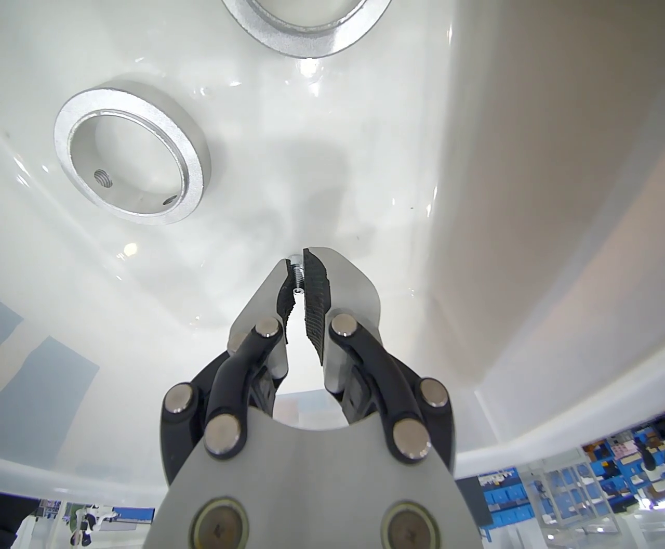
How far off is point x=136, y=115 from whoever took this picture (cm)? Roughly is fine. approximately 8 cm
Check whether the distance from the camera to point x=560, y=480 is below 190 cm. no
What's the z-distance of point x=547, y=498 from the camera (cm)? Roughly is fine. approximately 389 cm
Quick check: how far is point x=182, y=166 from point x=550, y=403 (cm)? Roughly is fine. approximately 15 cm
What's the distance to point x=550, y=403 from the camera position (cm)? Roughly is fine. approximately 8 cm
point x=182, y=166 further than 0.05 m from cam yes
